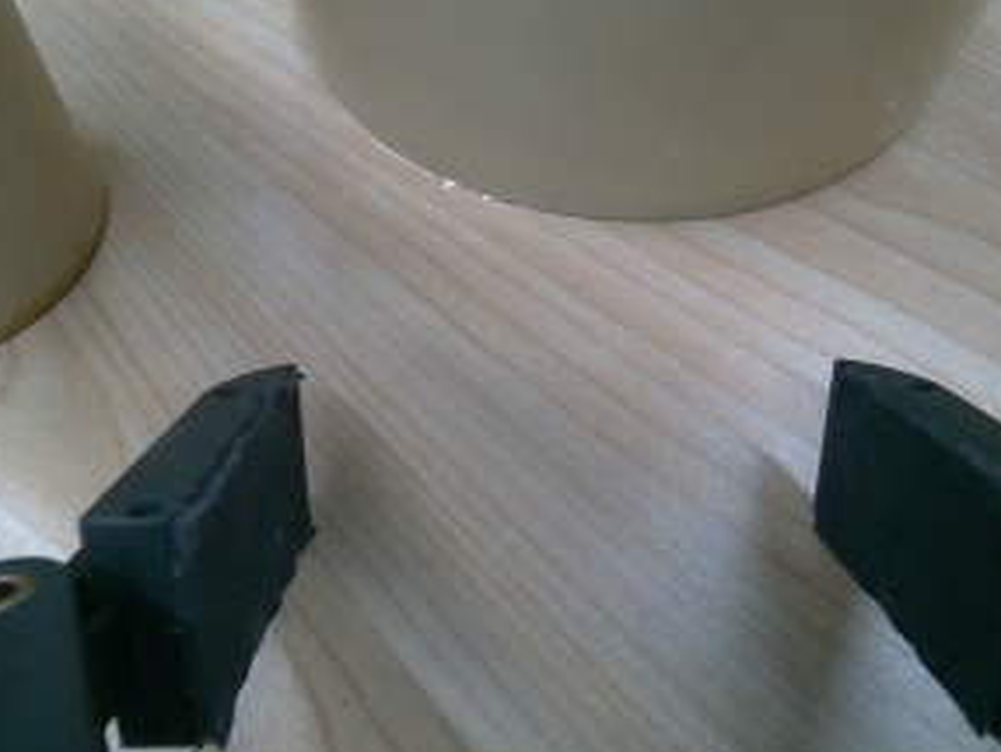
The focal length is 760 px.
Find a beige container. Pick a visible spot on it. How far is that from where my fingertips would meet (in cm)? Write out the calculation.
Where the fingertips would meet: at (555, 397), depth ≈ 11.2 cm
Beige container: at (614, 75), depth ≈ 10.6 cm
Ahead = object depth − fingertip depth = 10.6 − 11.2 = -0.6 cm
Right of the fingertips ≈ 0.8 cm
Down from the fingertips ≈ -4.5 cm
Total distance = √(ahead² + right² + down²) = √((-0.6)² + 0.8² + (-4.5)²) = 4.6 cm
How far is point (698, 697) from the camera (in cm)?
9.3
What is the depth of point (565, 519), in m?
0.10
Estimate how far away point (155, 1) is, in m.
0.16
